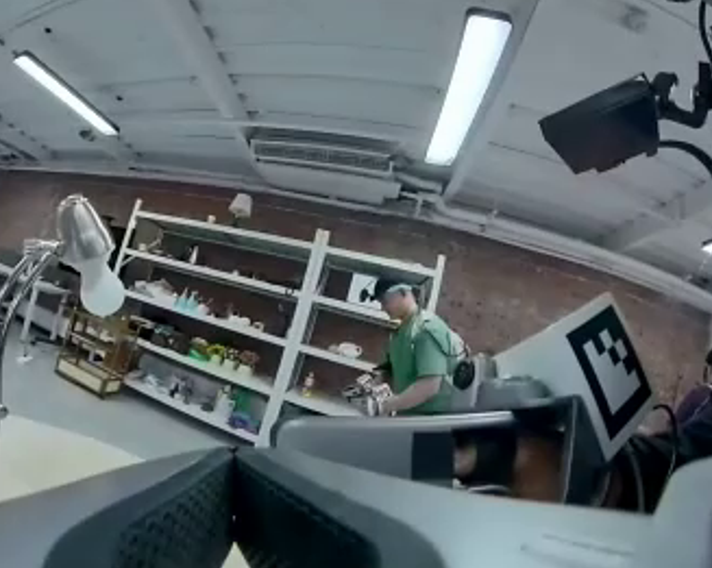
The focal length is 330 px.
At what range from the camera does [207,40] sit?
183.2cm

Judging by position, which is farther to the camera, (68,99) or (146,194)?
(146,194)

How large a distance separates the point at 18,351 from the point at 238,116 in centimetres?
341.7

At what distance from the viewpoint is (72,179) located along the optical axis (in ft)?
11.963

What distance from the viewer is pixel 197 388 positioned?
116.91 inches

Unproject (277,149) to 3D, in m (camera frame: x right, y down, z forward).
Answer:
(-0.670, -1.273, 2.903)

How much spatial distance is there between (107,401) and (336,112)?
128.51 inches

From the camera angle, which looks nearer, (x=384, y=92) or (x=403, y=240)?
(x=384, y=92)

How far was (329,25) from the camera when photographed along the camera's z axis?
1.760 meters

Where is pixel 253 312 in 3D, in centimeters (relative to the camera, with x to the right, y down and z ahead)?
(-104.9, 29.9, 331.4)

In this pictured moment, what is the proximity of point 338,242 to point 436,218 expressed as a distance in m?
1.015

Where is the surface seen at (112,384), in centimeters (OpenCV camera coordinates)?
(-221.1, 97.7, 240.6)

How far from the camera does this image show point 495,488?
0.442ft

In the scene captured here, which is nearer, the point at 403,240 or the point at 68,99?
the point at 68,99

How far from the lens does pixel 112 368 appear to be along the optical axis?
2568 mm

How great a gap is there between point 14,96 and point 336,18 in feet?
13.052

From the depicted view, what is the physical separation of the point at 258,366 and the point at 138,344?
132.3 centimetres

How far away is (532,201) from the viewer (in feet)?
10.926

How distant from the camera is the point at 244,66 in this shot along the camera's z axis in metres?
2.142

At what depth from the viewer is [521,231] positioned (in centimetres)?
315.4

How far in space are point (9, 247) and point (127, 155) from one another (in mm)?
2759
